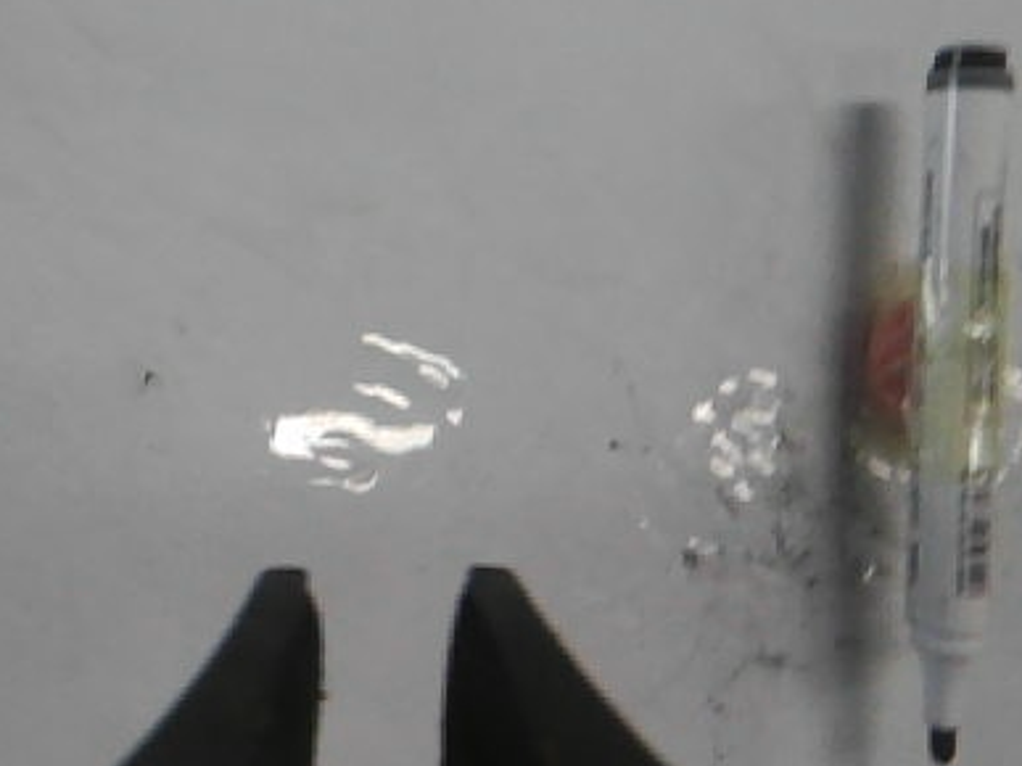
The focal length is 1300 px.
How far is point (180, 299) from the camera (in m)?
0.215
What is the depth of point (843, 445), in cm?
26.2
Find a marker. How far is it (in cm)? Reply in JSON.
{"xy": [967, 85], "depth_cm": 24.4}
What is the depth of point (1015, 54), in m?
0.274
